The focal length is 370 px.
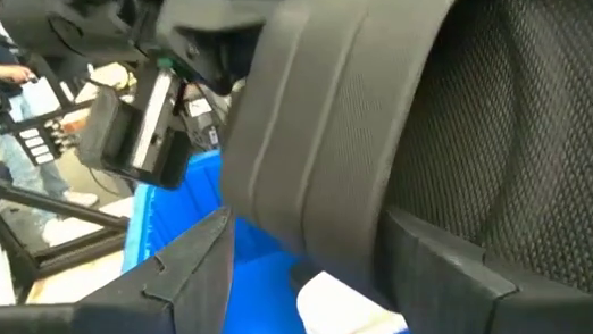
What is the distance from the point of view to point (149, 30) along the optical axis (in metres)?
0.159

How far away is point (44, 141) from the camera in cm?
180.8

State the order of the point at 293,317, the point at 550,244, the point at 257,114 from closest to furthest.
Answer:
the point at 550,244, the point at 257,114, the point at 293,317

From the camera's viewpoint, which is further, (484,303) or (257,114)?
(257,114)

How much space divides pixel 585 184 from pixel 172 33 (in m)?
0.142

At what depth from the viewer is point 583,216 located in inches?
3.79

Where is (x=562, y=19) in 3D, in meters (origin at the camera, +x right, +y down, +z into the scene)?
(0.072, -0.040, 0.101)

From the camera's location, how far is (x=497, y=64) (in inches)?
4.37

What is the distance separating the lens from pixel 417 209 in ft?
0.387

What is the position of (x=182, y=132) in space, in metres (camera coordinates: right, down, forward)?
(-0.055, -0.017, 0.175)

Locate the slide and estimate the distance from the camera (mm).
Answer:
(373, 103), 102 mm

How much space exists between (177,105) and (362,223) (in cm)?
10.8

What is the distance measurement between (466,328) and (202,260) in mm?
50

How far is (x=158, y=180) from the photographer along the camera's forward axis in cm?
16.6

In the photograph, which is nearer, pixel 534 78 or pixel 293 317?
pixel 534 78

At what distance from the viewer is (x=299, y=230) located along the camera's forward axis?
11.9 cm

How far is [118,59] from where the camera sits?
0.189 m

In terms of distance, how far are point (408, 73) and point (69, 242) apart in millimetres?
850
